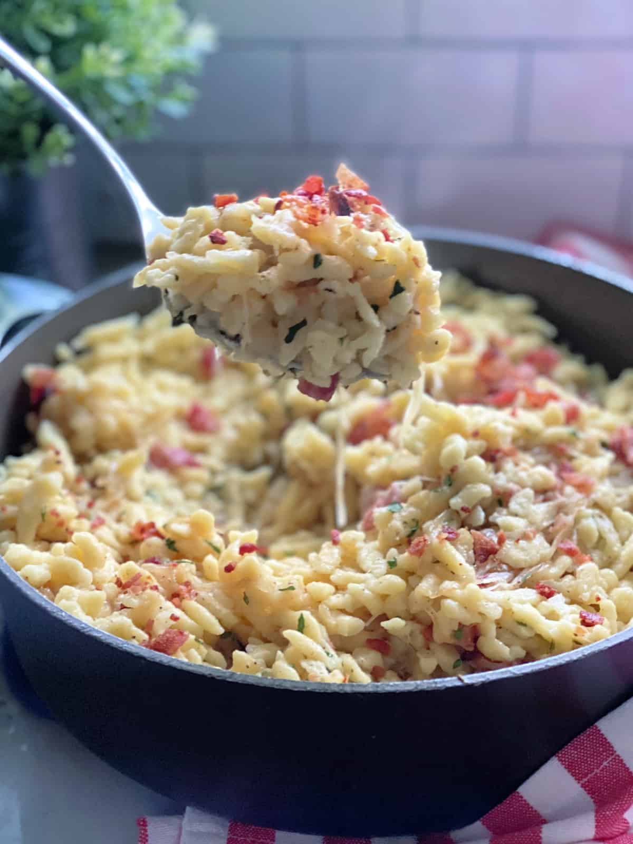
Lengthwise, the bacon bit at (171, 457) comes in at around 2.1 centimetres.
